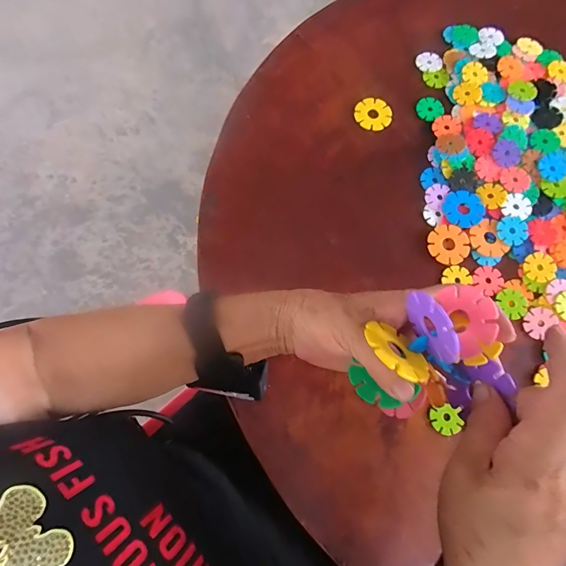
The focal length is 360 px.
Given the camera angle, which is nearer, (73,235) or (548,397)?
(548,397)

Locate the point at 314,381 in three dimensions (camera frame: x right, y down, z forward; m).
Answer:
(0.030, 0.094, 0.344)

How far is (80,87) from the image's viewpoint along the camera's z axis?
3.493ft

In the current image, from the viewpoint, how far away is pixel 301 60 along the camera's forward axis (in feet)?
1.461

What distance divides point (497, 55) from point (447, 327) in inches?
16.83

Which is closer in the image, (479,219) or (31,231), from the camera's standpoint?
(479,219)

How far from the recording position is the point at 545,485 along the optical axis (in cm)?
16.4

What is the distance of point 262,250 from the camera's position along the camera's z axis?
15.02 inches

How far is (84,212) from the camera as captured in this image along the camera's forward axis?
95.4 cm

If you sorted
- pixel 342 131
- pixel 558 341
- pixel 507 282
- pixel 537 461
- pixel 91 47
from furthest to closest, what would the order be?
pixel 91 47 > pixel 342 131 > pixel 507 282 > pixel 558 341 > pixel 537 461

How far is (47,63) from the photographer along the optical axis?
3.486ft

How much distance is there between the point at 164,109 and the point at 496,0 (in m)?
0.860

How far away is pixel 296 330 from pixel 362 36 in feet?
1.363

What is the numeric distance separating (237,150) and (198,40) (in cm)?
99.7

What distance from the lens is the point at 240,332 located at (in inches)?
10.18

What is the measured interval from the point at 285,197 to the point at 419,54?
10.20 inches

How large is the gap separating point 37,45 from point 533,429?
4.805 ft

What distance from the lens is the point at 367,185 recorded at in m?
0.402

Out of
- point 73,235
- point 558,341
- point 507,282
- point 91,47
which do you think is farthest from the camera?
point 91,47

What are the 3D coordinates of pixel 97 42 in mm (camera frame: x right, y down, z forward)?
(-569, -739, 1108)

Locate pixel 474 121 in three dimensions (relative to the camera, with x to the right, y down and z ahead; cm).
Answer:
(22.1, -18.6, 41.7)

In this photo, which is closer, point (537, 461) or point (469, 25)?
point (537, 461)

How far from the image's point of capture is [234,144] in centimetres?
40.6
